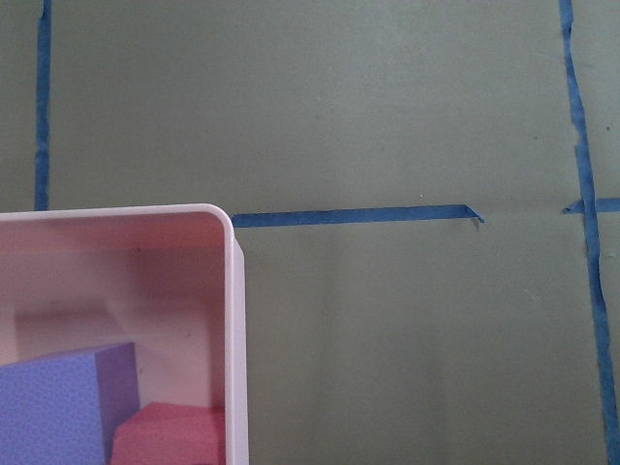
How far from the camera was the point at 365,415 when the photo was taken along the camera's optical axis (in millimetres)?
311

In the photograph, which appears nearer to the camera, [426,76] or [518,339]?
[518,339]

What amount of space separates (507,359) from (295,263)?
6.43 inches

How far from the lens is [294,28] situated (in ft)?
1.123

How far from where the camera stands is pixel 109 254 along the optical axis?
12.58 inches

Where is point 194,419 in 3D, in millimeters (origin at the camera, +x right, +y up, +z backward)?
(-74, -119, -282)

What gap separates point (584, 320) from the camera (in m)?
0.318

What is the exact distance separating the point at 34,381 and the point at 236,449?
123mm

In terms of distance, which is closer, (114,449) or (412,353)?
(114,449)

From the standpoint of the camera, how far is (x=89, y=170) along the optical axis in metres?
0.329

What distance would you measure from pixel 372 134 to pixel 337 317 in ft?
0.449

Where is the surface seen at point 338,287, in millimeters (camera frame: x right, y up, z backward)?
(20, -40, -320)

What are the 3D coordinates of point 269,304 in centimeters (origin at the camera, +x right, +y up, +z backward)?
(-2.9, -5.2, -31.9)

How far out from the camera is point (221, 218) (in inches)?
8.64

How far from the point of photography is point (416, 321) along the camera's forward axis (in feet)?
1.043

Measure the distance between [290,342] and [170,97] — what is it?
20.2cm

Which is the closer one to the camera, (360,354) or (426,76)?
(360,354)

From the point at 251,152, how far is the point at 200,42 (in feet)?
0.313

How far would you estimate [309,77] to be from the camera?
13.31 inches

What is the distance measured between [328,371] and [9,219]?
8.41 inches

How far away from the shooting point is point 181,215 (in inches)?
8.94
